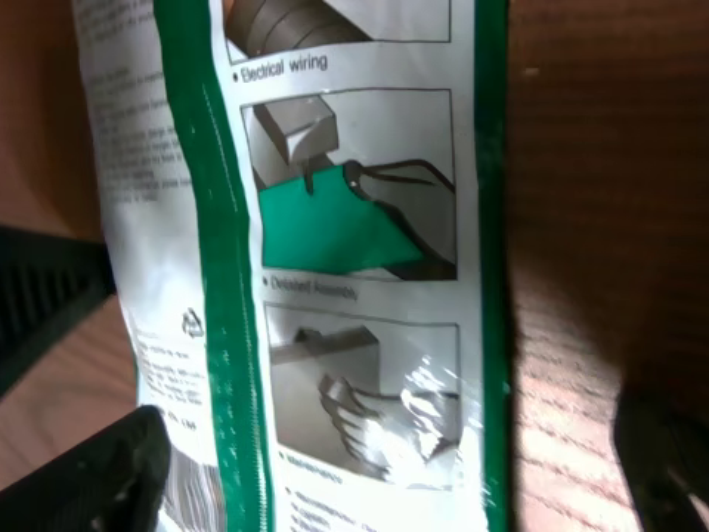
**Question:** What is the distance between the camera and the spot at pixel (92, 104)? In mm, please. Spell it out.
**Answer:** One hundred sixty-two millimetres

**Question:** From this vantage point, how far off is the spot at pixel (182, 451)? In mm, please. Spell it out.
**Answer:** One hundred sixty-five millimetres

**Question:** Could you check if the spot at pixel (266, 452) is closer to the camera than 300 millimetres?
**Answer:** Yes

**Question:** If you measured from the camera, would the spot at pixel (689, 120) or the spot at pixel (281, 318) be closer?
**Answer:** The spot at pixel (689, 120)

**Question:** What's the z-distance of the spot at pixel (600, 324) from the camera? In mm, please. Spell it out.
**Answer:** Ninety-three millimetres

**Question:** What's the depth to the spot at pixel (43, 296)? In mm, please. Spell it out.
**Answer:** One hundred forty-six millimetres

